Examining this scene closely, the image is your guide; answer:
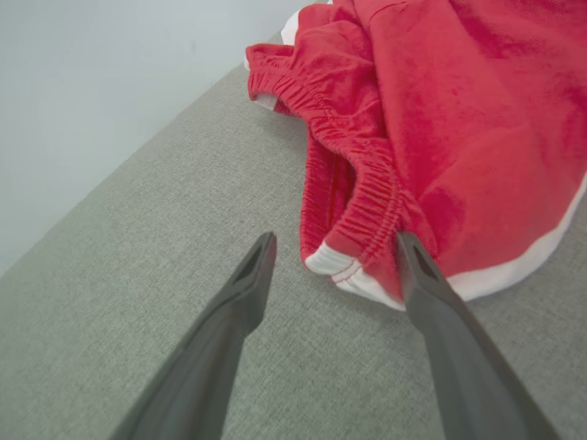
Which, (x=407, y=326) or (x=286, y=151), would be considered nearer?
(x=407, y=326)

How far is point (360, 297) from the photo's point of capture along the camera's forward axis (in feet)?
0.441

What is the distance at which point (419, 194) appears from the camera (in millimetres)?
130

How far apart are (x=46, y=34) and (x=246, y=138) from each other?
324mm

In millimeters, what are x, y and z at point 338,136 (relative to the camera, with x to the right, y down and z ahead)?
(23, -42, 150)

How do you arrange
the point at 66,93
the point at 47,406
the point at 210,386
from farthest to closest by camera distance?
the point at 66,93 > the point at 47,406 > the point at 210,386

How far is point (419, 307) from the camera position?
8.0 cm

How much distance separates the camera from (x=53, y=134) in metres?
0.411

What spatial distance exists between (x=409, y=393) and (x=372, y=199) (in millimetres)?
79

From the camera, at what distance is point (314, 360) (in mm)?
127

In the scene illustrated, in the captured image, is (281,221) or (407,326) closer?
(407,326)

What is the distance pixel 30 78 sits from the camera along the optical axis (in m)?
0.377

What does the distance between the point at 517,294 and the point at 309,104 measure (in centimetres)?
14.2

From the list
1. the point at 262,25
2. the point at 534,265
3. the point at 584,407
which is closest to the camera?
the point at 584,407

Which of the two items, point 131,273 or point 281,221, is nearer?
point 281,221

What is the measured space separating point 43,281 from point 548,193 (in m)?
0.328

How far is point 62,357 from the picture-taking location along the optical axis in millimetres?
180

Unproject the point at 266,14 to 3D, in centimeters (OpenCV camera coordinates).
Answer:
(-4.4, -35.1, 51.8)

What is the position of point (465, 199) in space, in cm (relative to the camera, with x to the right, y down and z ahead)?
(7.3, -0.9, 11.7)

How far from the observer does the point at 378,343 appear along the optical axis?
121 mm

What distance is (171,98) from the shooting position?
1.576ft

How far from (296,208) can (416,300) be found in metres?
0.106

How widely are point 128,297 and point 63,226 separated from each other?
139 mm
